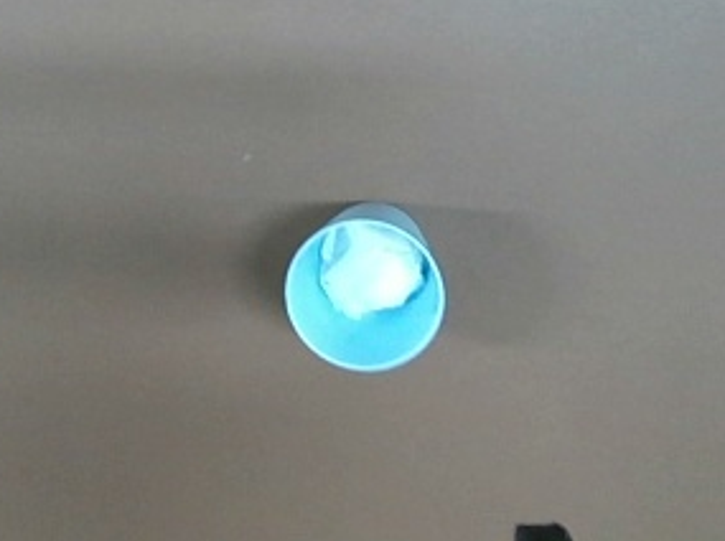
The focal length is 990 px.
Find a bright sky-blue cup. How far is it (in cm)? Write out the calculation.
Position in the image: (380, 341)
Edge pixels: (312, 236), (424, 347)
Span in the image = √((424 − 312)² + (347 − 236)²) = 158 px
Real span ≈ 8.2 cm
Depth = focal length × real span / span in the image = 990 × 8.2 / 158 = 51.4 cm
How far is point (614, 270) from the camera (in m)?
0.539
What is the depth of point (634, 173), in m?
0.525
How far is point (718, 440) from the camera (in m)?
0.550
